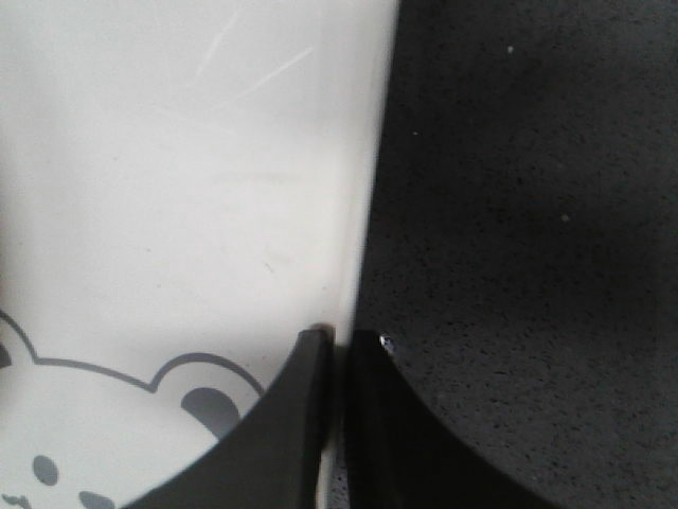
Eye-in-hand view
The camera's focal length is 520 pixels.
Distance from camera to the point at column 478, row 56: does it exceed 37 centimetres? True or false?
False.
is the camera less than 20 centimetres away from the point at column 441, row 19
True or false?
False.
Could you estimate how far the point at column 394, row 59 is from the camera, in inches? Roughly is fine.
11
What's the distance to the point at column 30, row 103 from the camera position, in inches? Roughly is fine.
6
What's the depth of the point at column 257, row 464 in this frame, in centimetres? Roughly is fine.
7
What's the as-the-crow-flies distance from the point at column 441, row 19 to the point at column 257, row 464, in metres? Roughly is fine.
0.25
